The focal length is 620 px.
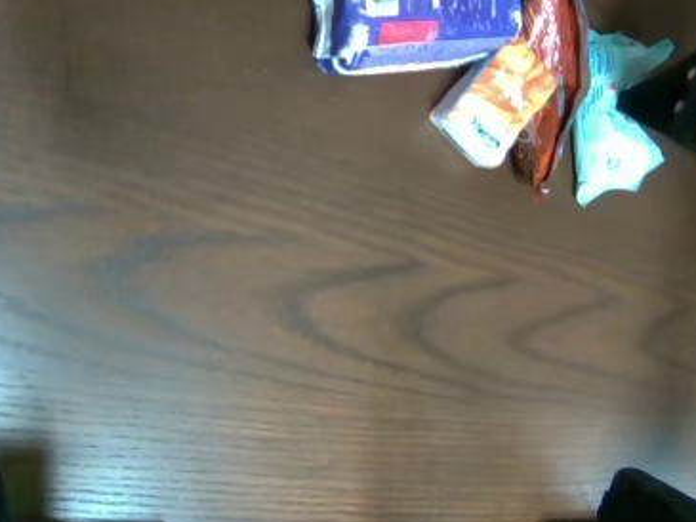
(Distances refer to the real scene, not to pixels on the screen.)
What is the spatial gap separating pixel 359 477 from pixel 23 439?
0.22 meters

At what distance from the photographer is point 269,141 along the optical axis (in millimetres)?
380

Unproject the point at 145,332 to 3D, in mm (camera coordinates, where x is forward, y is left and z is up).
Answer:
(355, 119, -42)

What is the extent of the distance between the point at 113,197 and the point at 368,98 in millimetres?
176

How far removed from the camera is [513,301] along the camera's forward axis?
0.49 meters

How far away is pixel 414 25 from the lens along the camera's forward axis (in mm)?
359

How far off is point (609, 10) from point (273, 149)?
30.6 cm

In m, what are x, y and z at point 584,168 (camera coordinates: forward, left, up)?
(0.489, -0.179, 0.070)

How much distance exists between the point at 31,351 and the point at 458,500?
12.99 inches

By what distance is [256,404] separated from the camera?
1.285 feet

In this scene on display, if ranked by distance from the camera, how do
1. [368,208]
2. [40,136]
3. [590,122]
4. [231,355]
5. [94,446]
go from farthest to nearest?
[590,122], [368,208], [231,355], [94,446], [40,136]

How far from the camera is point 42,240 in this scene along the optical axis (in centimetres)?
32.4

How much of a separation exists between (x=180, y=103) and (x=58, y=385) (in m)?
0.17

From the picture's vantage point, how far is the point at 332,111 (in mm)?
399

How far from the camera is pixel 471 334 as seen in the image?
1.541 ft

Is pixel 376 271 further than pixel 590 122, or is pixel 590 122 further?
pixel 590 122

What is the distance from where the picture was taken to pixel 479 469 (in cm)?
48.7

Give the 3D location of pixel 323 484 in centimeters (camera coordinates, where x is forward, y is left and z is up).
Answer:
(42.1, 1.8, -15.5)

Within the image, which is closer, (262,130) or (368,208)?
(262,130)

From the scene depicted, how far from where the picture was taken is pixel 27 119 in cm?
31.5

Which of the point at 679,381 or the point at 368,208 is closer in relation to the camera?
the point at 368,208

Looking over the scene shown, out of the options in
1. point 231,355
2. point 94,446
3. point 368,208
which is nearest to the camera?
point 94,446

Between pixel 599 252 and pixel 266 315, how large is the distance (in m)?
0.29
